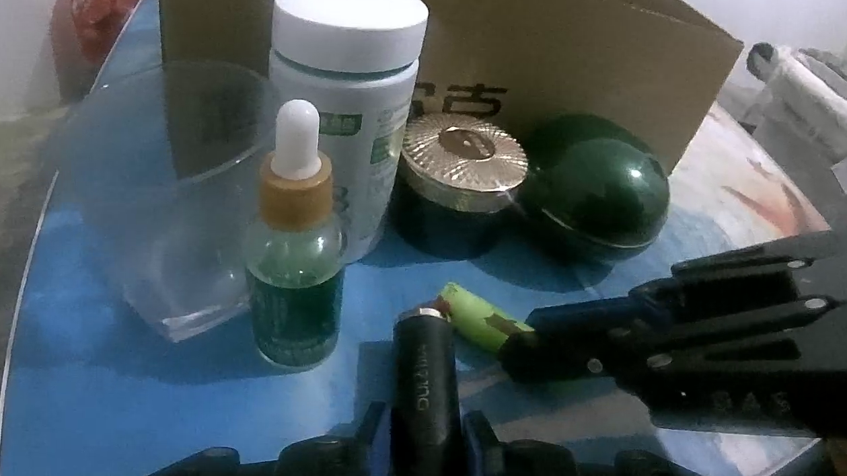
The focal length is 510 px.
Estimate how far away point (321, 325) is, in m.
0.158
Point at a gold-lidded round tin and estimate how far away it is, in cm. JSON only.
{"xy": [461, 169], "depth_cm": 19.4}
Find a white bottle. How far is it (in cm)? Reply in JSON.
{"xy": [346, 48], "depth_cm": 13.0}
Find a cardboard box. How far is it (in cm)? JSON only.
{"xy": [540, 27], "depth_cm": 19.0}
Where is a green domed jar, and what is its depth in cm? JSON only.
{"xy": [596, 191], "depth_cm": 20.3}
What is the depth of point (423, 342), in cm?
16.1
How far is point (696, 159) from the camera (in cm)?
34.4
